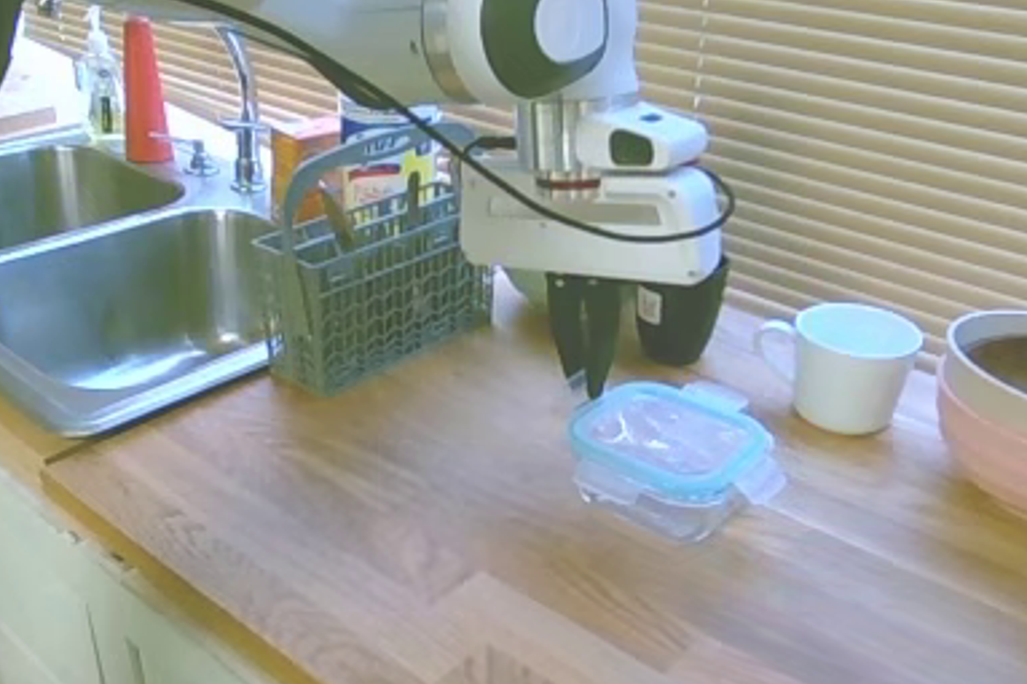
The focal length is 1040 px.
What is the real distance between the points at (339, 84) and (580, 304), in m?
0.235
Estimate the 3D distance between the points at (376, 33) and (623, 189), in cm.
19.0
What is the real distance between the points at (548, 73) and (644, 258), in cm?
15.6
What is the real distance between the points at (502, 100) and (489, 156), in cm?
15.1
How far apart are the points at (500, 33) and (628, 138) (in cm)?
12.5
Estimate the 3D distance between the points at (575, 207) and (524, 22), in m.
0.171
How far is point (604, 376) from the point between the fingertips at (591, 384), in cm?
1.3
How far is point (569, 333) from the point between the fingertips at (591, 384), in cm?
4.6
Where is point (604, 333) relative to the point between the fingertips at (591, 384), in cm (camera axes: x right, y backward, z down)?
0.6, 3.1, -3.7
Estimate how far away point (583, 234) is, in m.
0.737
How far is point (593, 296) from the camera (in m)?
0.757
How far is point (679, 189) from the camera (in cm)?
67.3
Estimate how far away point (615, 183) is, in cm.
69.5
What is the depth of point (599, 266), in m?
0.738
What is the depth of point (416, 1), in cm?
61.8
